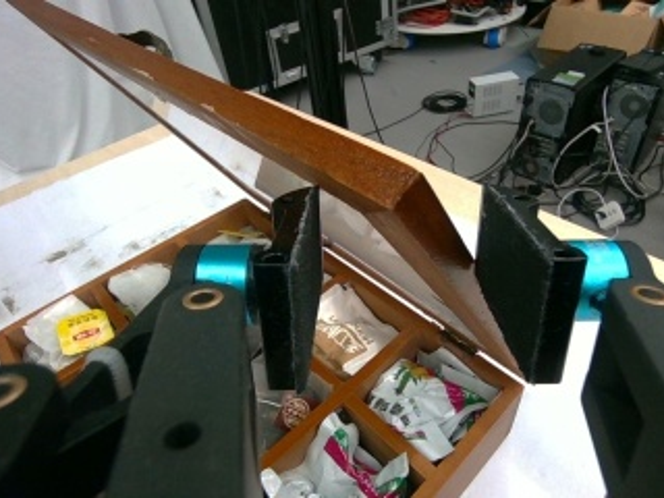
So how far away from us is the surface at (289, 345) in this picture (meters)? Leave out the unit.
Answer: 0.084
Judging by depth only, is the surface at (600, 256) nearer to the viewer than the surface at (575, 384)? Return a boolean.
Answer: true
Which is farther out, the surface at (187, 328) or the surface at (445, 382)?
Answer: surface at (445, 382)
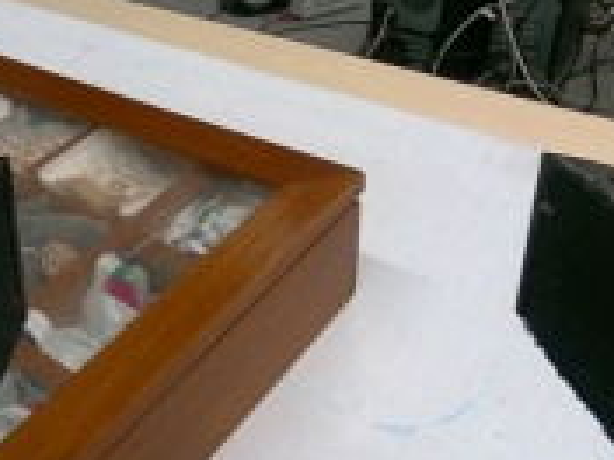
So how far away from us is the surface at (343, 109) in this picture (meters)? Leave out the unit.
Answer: 0.457
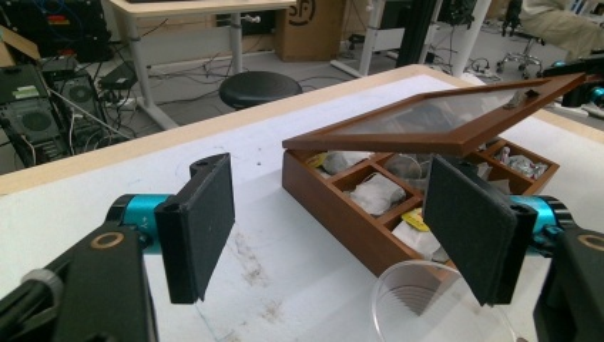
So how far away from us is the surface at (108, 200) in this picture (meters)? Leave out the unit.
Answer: 0.324
